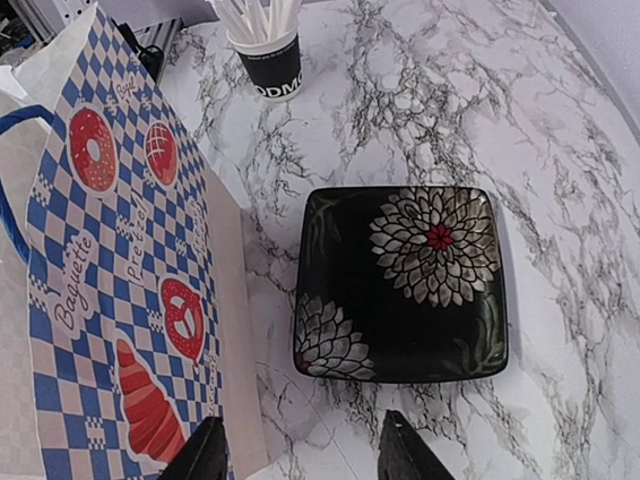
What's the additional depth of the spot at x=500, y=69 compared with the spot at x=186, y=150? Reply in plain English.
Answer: The spot at x=500, y=69 is farther from the camera than the spot at x=186, y=150 by 7.4 in.
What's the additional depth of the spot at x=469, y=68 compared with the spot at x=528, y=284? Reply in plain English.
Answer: The spot at x=469, y=68 is farther from the camera than the spot at x=528, y=284 by 5.5 in.
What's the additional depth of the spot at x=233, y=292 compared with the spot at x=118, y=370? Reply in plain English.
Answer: The spot at x=233, y=292 is farther from the camera than the spot at x=118, y=370 by 7.8 in.
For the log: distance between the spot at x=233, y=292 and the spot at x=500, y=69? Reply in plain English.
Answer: The distance from the spot at x=233, y=292 to the spot at x=500, y=69 is 18.7 in.
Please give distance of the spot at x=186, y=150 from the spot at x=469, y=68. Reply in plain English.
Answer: Going straight from the spot at x=186, y=150 to the spot at x=469, y=68 covers 16.4 in.
